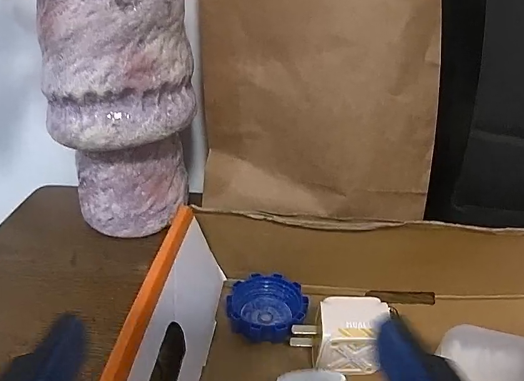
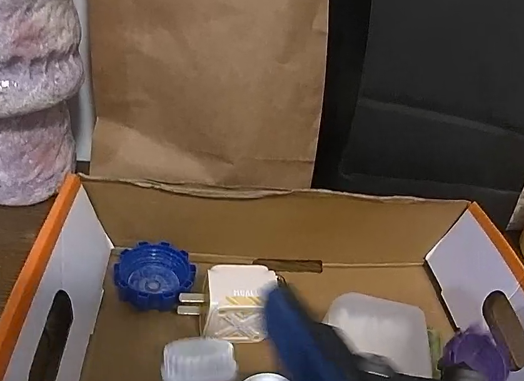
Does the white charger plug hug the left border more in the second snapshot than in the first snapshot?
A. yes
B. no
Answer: A
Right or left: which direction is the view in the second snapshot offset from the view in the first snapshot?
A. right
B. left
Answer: A
